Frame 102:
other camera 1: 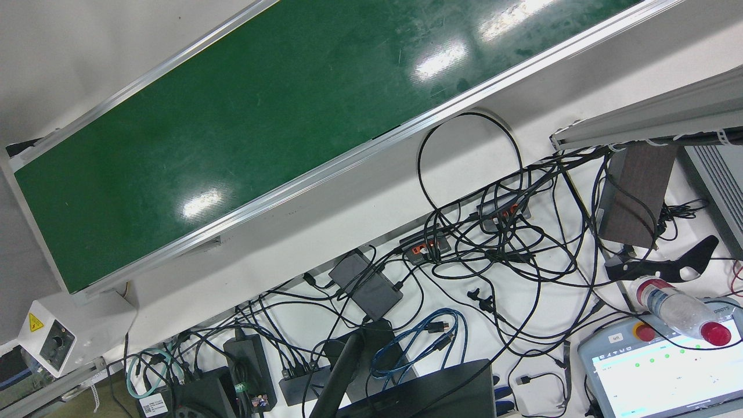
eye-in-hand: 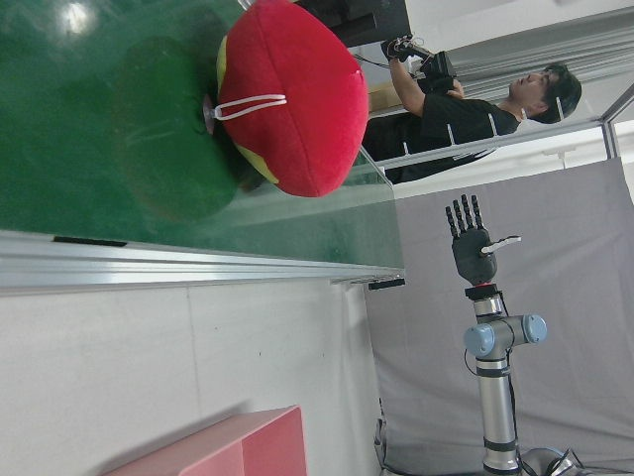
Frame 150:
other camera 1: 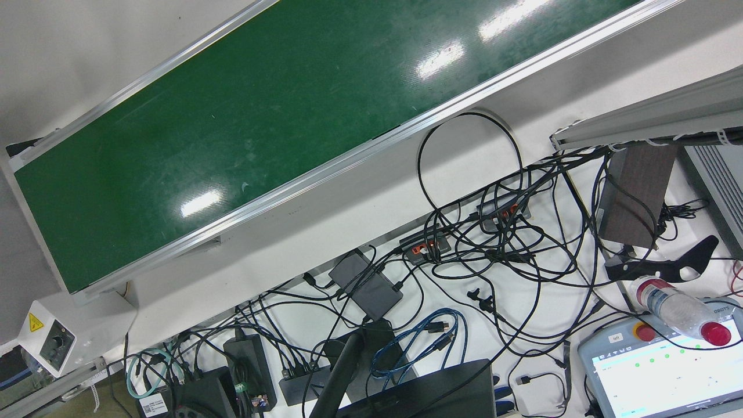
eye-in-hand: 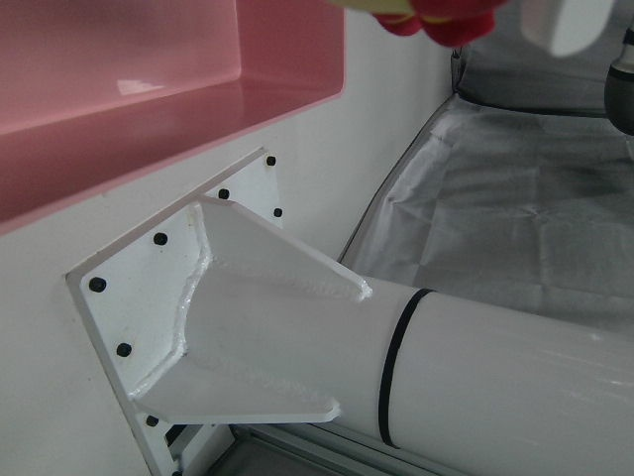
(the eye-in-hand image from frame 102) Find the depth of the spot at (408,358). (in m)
1.73
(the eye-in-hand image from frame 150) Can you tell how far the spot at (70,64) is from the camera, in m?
0.27
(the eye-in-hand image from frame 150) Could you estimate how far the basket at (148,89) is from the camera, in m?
0.33
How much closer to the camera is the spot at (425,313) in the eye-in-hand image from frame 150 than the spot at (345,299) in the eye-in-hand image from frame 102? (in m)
1.15
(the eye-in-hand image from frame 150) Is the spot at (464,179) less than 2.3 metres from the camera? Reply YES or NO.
YES
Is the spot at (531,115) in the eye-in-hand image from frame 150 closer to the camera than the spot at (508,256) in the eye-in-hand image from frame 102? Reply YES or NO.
YES
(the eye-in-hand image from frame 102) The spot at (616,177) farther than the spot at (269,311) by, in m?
0.65
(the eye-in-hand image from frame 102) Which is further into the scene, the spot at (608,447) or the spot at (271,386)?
spot at (608,447)
